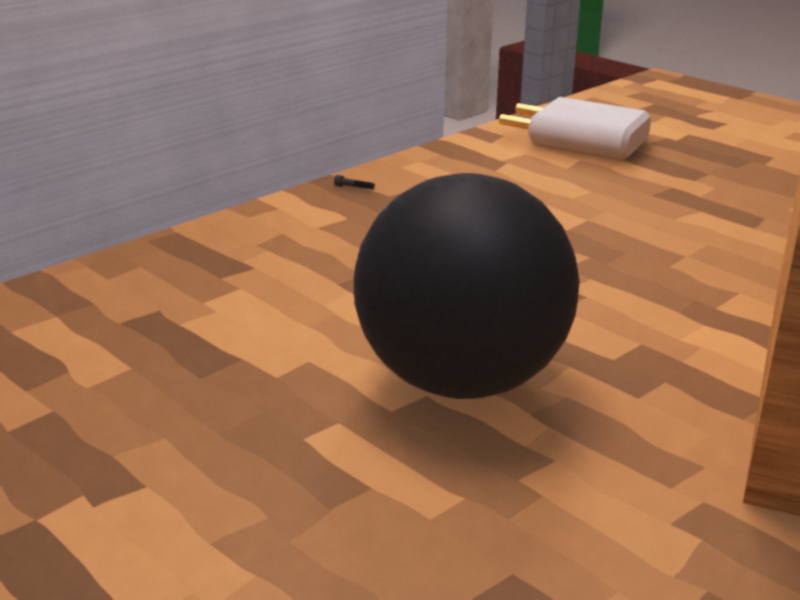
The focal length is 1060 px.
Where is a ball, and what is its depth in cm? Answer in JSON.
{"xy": [466, 286], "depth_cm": 25.3}
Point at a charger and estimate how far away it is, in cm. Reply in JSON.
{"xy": [584, 127], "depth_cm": 45.6}
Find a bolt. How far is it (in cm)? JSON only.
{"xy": [352, 182], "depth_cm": 42.3}
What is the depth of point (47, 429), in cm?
27.5
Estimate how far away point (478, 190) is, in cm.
26.5
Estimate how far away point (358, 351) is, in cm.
31.2
